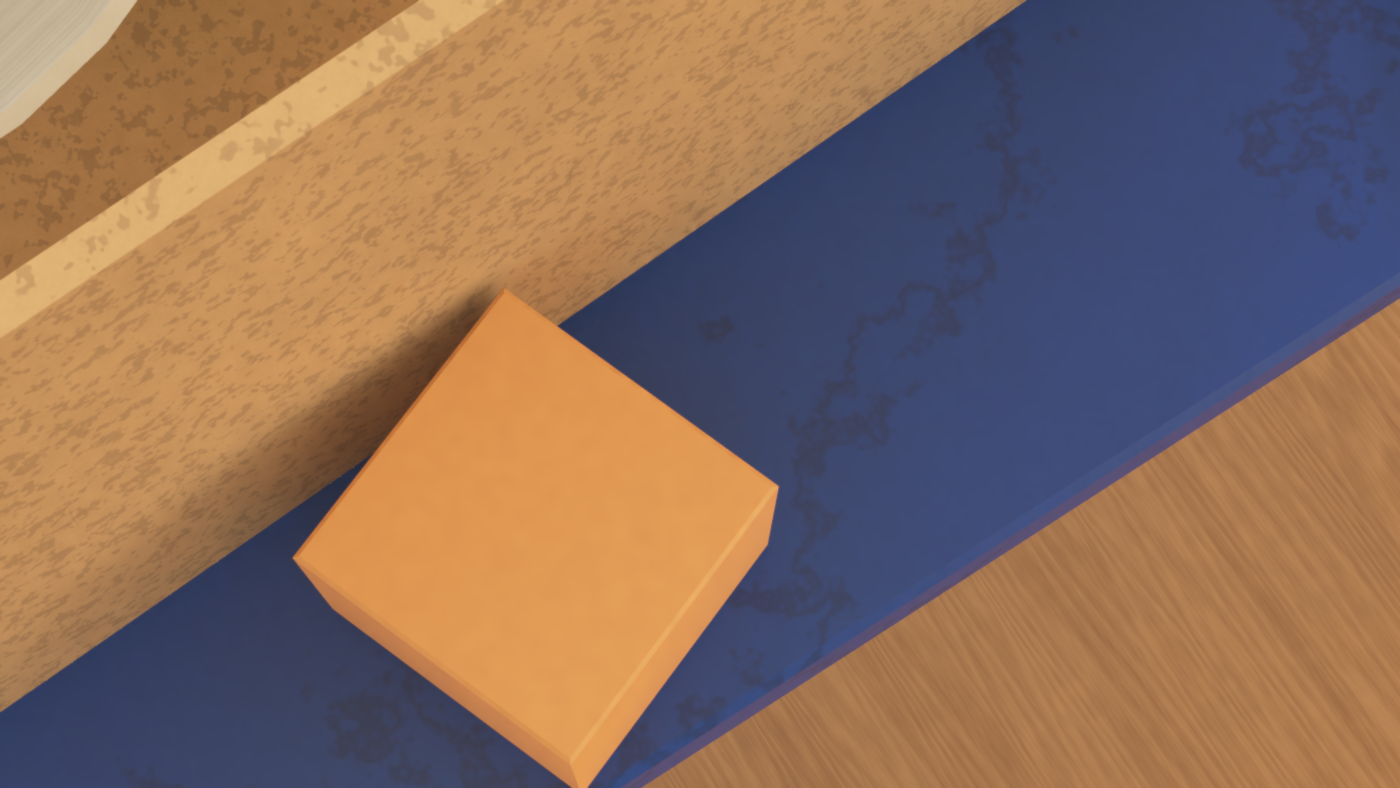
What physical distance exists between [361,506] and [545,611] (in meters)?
0.035

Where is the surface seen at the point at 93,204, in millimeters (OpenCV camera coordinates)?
(-116, -36, 529)

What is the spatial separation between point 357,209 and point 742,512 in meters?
0.097

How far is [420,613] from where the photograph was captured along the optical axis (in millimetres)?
457

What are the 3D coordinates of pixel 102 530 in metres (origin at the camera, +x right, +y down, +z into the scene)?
(-0.097, 0.022, 0.452)

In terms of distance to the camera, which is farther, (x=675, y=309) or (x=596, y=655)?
(x=675, y=309)

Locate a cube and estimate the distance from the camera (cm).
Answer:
[541, 539], 46.0 cm

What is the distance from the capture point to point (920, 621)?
1.156 meters

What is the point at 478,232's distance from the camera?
444mm

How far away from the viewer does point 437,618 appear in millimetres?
457

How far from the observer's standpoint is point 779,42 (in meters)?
0.460

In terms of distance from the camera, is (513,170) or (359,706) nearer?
(513,170)

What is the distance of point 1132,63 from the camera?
0.541m

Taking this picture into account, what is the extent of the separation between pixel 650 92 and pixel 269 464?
0.329ft

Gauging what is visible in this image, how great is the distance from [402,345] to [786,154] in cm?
9.5

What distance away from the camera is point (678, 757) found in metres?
0.525

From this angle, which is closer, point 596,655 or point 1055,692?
point 596,655

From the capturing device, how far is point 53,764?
508 mm
